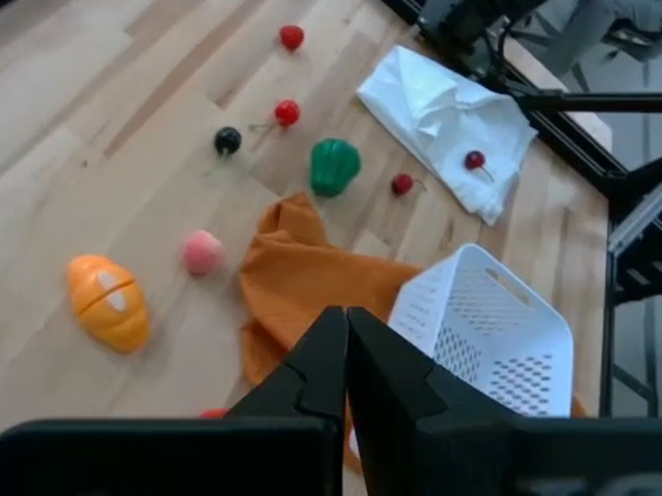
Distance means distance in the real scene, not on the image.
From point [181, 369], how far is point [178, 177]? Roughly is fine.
16 cm
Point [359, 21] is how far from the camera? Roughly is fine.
58 cm
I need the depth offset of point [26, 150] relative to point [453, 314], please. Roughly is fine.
-14 cm
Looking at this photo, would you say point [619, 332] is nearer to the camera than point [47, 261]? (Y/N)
N
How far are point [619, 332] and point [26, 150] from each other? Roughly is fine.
255 cm
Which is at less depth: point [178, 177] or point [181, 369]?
point [181, 369]
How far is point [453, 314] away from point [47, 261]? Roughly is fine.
36 cm
